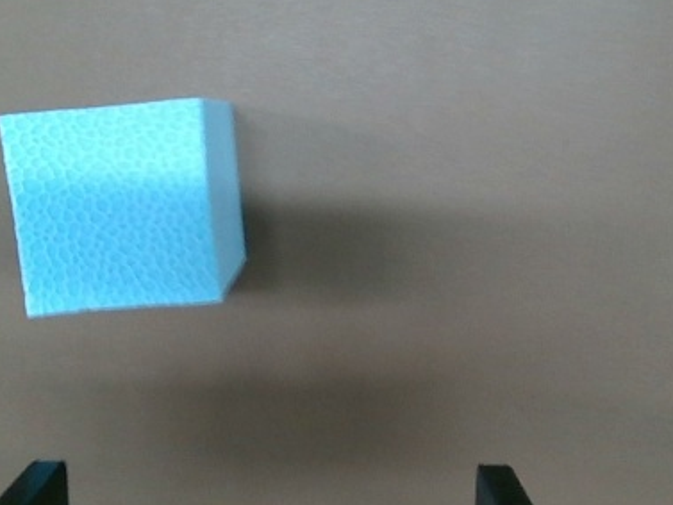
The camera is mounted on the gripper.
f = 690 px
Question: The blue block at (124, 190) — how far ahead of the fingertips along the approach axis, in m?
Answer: Moving straight along its axis, the tool tip reaches the level of the blue block at (124, 190) after 0.023 metres.

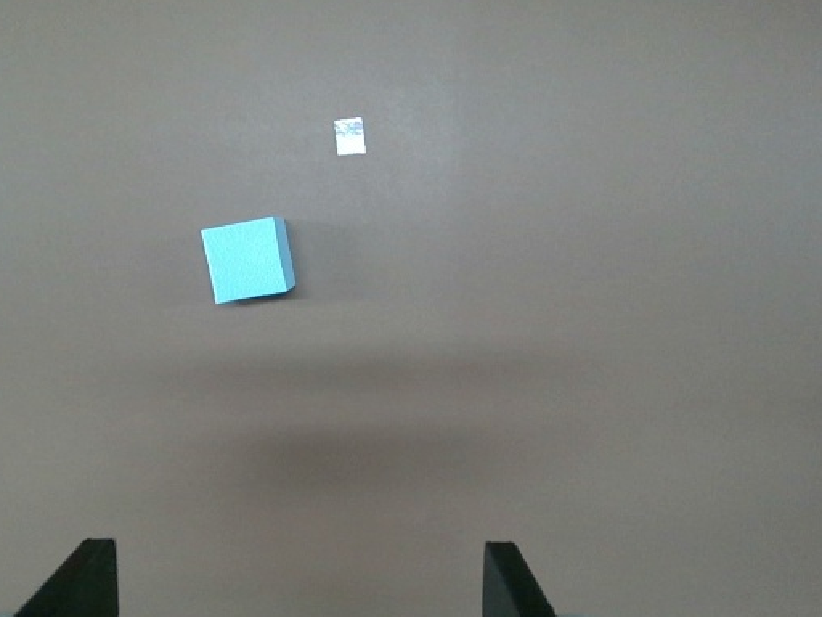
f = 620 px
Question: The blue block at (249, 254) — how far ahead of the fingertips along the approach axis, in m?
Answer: Moving straight along its axis, the tool tip reaches the level of the blue block at (249, 254) after 0.338 metres.

